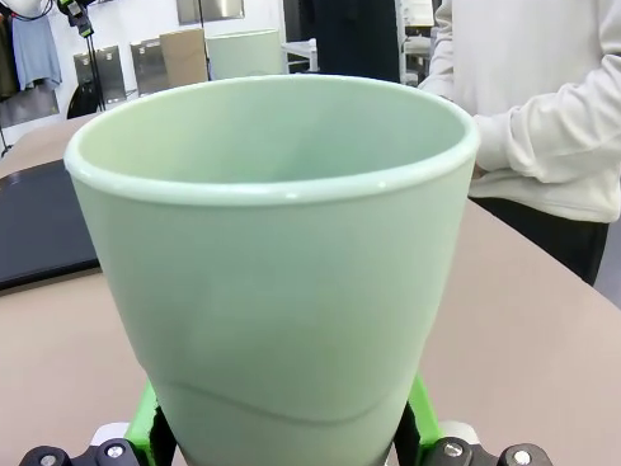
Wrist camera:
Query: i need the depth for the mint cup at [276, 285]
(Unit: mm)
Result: 62
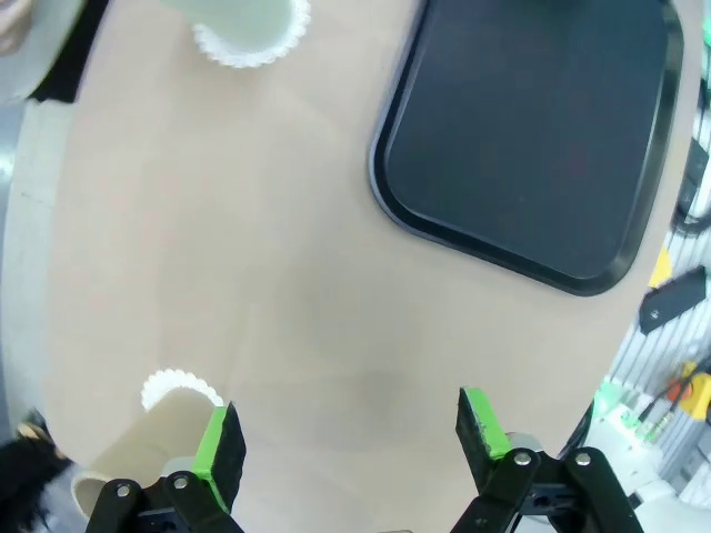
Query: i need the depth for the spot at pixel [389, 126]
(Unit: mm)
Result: 297
